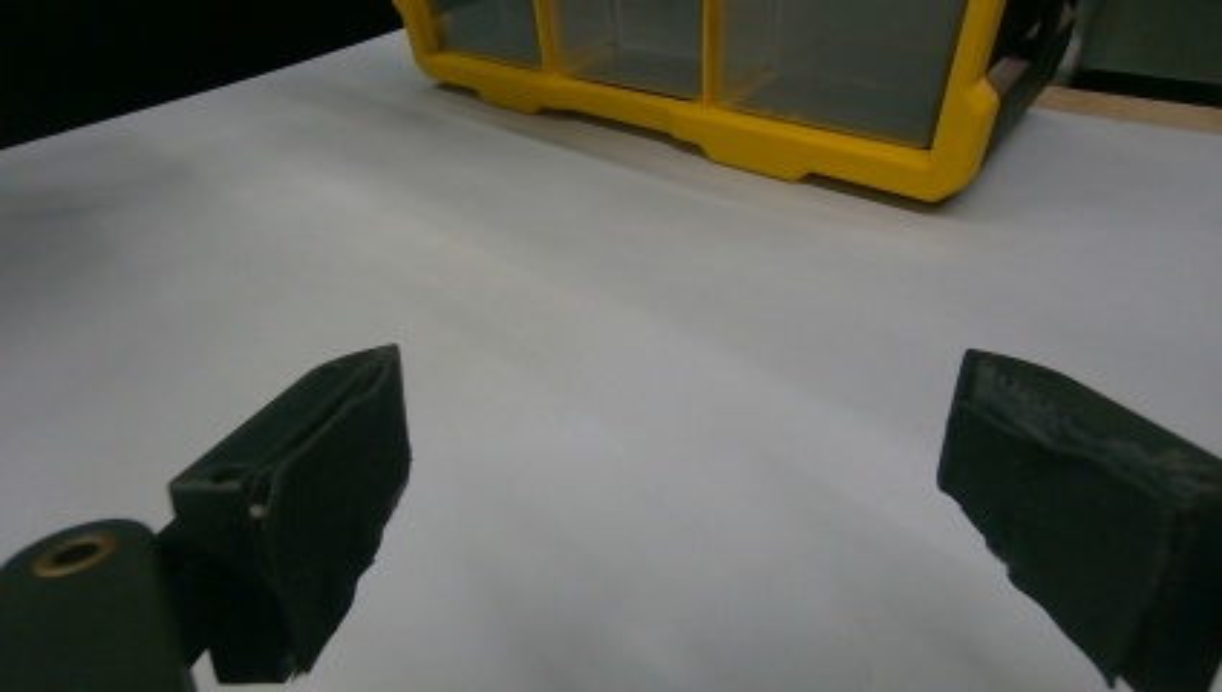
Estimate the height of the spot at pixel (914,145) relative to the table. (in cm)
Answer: ~2.8 centimeters
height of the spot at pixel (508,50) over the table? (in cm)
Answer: ~3.5 centimeters
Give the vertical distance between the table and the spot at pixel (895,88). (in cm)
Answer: ~5.0 centimeters
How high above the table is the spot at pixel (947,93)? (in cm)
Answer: ~5.3 centimeters
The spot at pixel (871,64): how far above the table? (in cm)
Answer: ~5.8 centimeters
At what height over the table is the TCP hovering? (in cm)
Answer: ~7.3 centimeters
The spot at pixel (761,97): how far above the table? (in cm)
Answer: ~3.5 centimeters
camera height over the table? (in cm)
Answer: ~15.5 centimeters
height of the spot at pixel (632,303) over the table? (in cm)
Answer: ~0.0 centimeters
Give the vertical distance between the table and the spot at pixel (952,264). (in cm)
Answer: ~0.0 centimeters
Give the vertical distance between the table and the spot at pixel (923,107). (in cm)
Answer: ~4.4 centimeters
